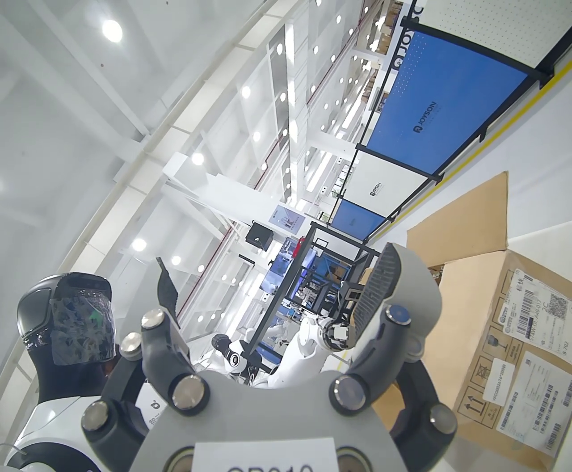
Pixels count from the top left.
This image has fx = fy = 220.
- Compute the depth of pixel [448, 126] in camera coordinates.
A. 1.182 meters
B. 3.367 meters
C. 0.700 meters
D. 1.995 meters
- D
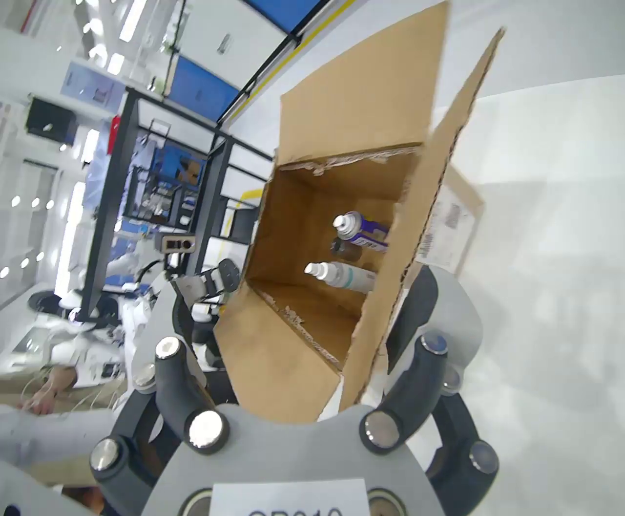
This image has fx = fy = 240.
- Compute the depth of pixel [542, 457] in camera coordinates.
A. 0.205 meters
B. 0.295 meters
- A
